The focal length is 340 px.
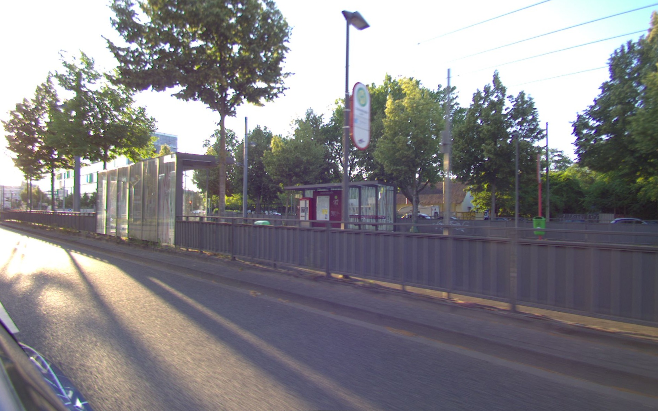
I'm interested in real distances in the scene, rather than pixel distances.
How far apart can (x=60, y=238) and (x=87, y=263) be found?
8938 millimetres

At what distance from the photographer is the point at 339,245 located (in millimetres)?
5583

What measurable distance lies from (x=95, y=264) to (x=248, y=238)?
5026 millimetres

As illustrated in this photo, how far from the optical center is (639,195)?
115 ft

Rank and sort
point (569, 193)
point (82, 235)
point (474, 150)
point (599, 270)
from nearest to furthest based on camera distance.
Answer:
1. point (599, 270)
2. point (82, 235)
3. point (474, 150)
4. point (569, 193)

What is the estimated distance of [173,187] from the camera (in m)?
9.50

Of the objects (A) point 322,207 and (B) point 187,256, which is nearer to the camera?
(B) point 187,256

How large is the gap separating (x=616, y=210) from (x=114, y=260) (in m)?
46.3

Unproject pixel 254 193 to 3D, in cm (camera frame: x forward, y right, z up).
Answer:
(4642, -939, 145)

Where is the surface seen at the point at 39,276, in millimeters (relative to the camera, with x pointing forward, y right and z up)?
(7499, -6244, -1551)

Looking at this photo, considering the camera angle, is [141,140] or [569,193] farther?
[569,193]

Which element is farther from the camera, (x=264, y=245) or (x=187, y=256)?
(x=187, y=256)

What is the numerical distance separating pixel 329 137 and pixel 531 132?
22.5m

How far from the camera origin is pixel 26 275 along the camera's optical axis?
7667mm

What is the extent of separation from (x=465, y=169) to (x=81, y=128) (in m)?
24.6

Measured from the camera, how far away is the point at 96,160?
52.4 ft

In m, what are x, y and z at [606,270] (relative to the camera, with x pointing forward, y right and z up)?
(3.40, 2.81, -0.64)

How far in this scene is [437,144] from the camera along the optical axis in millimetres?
16352

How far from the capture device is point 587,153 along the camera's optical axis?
7415 centimetres

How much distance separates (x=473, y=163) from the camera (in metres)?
26.3

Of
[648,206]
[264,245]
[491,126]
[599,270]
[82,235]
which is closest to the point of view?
[599,270]

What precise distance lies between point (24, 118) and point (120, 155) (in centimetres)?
911

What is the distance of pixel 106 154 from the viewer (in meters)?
15.6
